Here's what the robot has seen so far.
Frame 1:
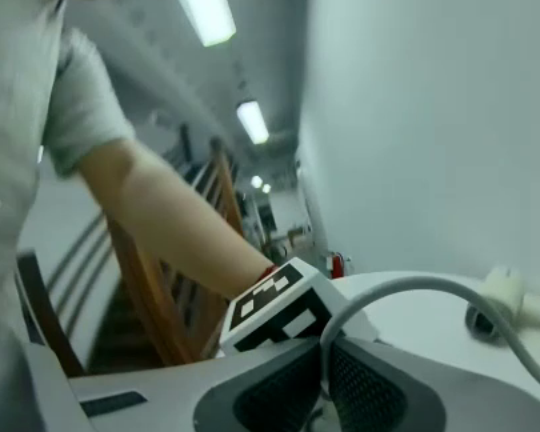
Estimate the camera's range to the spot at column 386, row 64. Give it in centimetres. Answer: 47.0 cm.
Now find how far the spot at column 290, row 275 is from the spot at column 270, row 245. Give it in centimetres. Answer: 371.9 cm.
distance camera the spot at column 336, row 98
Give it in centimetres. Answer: 101.1 cm.
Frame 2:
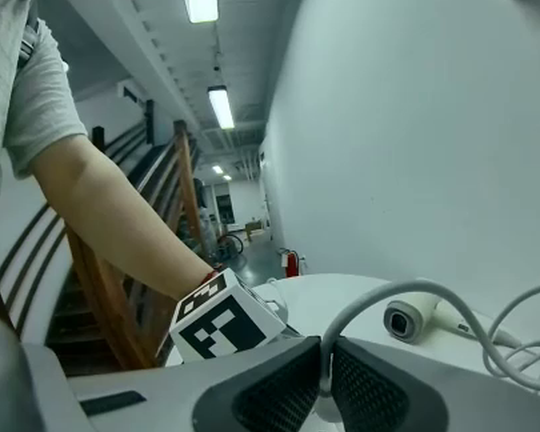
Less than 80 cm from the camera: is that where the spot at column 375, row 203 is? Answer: Yep.
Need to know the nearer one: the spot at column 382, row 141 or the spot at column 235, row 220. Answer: The spot at column 382, row 141.
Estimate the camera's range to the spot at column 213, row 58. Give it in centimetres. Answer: 184.4 cm.
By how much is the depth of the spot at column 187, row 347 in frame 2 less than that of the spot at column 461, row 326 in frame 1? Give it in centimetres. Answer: 5.0 cm.
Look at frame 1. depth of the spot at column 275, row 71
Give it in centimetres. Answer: 200.6 cm.
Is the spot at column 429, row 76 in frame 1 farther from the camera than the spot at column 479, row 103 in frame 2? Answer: Yep.
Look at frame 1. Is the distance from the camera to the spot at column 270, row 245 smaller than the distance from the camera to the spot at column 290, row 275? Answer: Nope.
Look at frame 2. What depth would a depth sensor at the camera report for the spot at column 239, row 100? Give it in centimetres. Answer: 276.4 cm.
